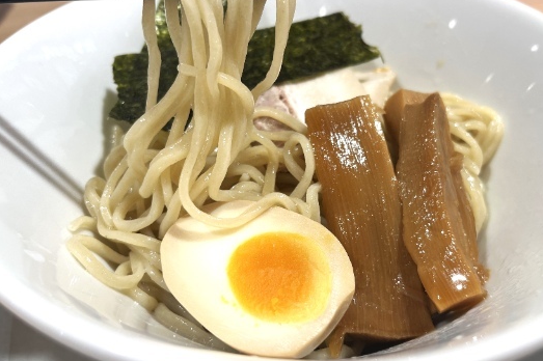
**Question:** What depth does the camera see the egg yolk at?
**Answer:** About 7.8 inches.

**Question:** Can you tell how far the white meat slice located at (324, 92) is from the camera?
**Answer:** About 10.4 inches.

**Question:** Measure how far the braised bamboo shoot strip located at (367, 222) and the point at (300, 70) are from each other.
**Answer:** About 2.8 inches.

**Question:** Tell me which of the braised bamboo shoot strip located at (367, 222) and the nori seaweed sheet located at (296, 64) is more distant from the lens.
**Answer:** The nori seaweed sheet.

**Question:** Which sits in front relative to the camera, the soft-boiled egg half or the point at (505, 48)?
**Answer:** The soft-boiled egg half.

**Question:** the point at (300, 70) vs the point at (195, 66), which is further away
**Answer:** The point at (300, 70).

